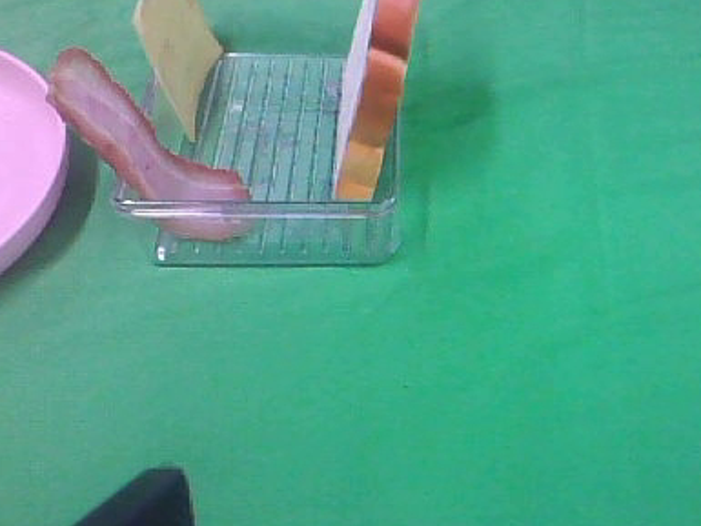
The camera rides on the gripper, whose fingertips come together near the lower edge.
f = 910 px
How big is the sideways gap from the hand to the bacon at (x=88, y=97), and which way?
Answer:
left: 0.166 metres
What's the along-axis gap between the gripper tips and the bacon at (x=88, y=97)?
Answer:
0.323 metres
